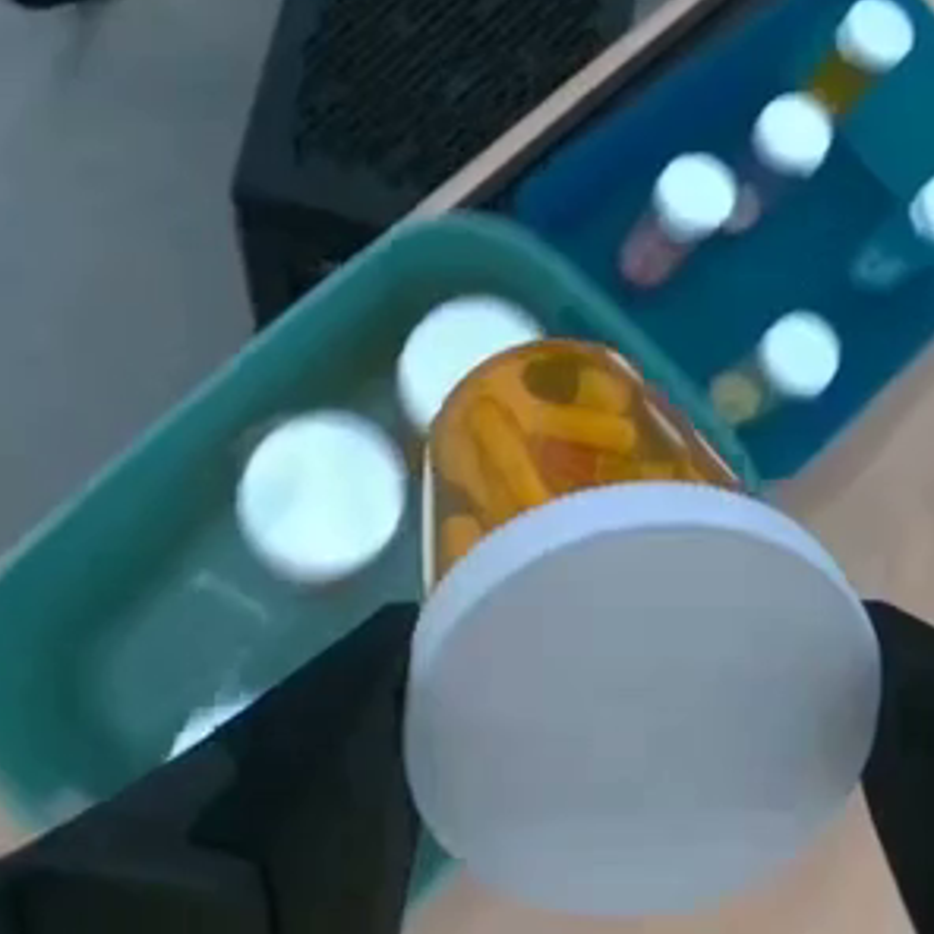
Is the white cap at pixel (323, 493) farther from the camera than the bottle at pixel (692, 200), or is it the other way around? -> That would be the bottle.
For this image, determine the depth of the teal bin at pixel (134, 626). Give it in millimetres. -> Roughly 326 millimetres.
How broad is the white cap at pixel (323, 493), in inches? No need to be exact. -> I'd estimate 2 inches.
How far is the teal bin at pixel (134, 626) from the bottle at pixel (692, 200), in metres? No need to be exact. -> 0.23 metres
